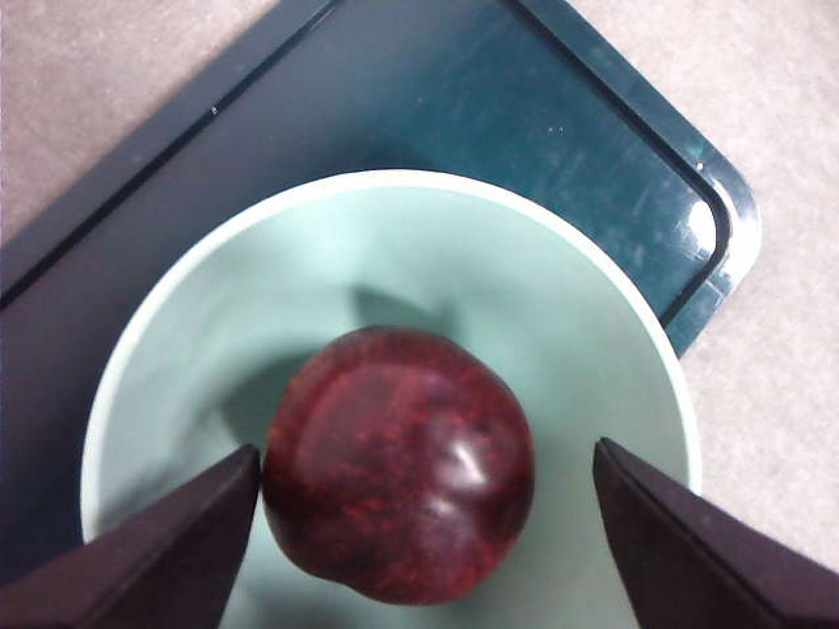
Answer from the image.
The plum at (426, 450) is roughly 6 centimeters across.
The camera depth at the plum at (426, 450) is 11 centimeters.
From the viewpoint of this photo, the bowl at (590, 302) is 14 centimeters away.
